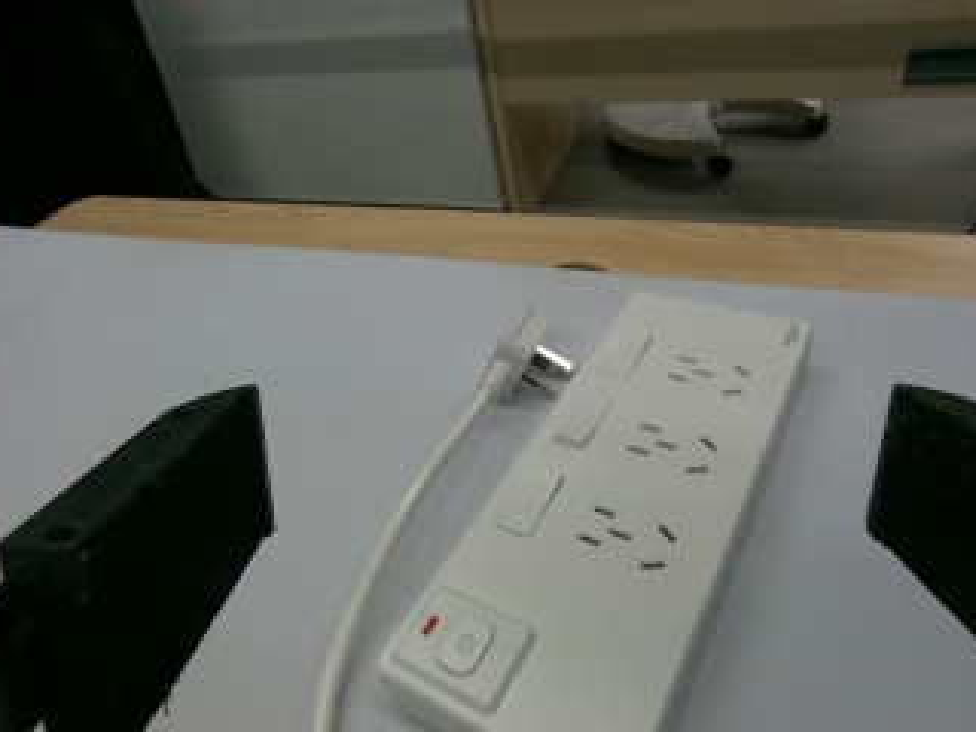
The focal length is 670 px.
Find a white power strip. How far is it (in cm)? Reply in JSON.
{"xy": [547, 642], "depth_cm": 20.4}
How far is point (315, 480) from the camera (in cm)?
30.3
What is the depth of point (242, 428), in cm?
8.5
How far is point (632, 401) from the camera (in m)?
0.276
